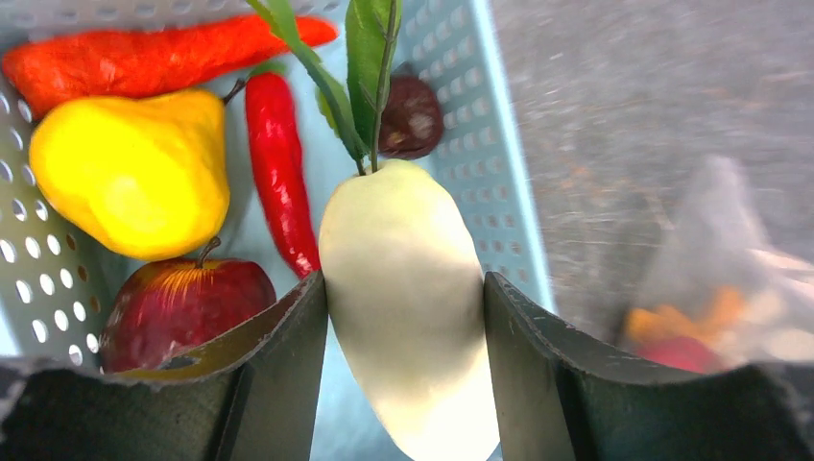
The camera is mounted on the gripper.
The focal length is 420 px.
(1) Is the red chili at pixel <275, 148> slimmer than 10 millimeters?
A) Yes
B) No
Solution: B
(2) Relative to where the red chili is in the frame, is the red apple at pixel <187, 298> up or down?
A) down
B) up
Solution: A
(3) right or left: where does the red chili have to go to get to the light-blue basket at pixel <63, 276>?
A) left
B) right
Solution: A
